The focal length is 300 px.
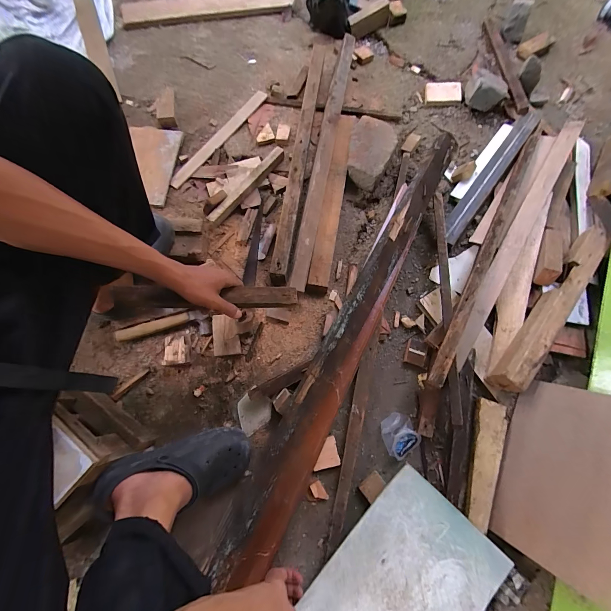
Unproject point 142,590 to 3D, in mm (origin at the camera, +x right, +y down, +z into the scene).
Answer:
(-194, 341, 354)

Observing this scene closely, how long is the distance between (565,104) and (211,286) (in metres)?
1.373

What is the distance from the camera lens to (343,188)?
2.814 feet

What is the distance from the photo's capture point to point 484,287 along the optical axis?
70.8 centimetres

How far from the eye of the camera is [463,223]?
795 millimetres

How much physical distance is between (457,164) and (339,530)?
1039 mm

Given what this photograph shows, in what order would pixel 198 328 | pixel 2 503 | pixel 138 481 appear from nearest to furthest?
pixel 2 503
pixel 138 481
pixel 198 328

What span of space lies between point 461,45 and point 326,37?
0.521 m

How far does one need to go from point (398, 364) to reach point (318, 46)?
1094 millimetres

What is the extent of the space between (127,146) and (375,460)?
741mm

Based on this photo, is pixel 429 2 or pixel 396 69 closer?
pixel 396 69

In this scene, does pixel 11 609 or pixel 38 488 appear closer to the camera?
pixel 11 609

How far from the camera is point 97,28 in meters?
1.013

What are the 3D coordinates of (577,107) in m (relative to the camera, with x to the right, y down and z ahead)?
(0.950, -0.689, 1.034)

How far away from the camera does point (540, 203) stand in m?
0.779

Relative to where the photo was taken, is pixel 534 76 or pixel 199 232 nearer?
pixel 199 232

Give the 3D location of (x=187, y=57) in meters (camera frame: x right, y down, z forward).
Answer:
(-0.399, -0.840, 1.005)

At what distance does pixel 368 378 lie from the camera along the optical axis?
2.249 feet

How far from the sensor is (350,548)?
0.548 meters

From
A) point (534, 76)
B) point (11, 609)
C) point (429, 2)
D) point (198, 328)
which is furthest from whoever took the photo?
point (429, 2)

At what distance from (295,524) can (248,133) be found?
1.052 m

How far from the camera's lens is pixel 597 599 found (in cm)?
45.3

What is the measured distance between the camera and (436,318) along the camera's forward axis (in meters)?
0.739
